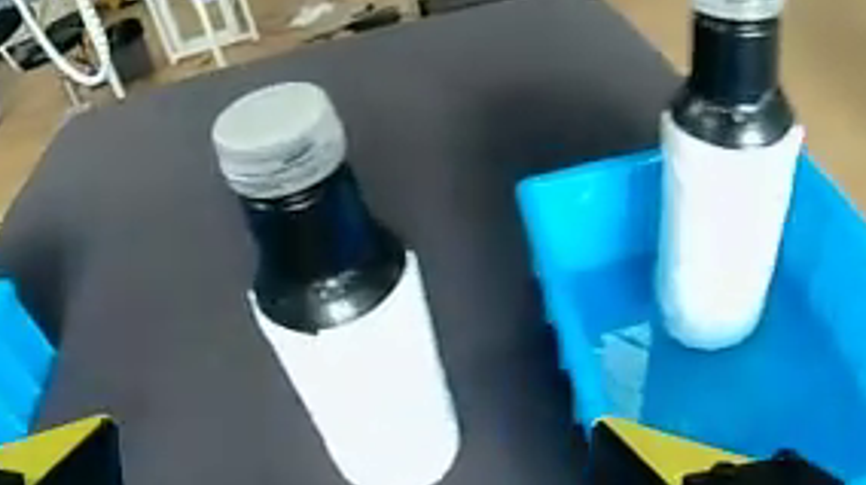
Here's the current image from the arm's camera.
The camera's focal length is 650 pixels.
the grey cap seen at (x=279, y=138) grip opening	3.9 cm
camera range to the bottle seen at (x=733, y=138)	23.4 cm
